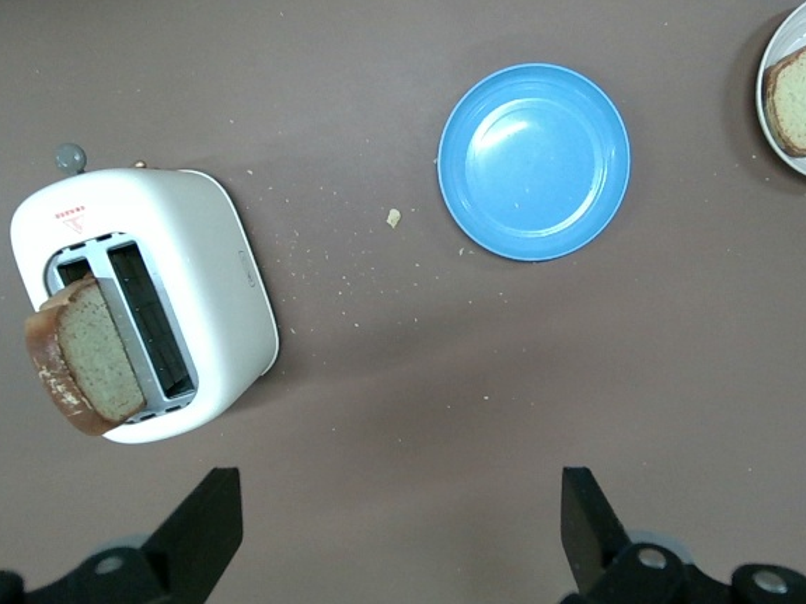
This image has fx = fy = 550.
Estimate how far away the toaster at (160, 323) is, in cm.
43.2
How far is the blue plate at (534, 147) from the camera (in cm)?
55.3
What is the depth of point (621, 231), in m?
0.591
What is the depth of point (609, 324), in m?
0.605
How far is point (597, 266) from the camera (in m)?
0.596
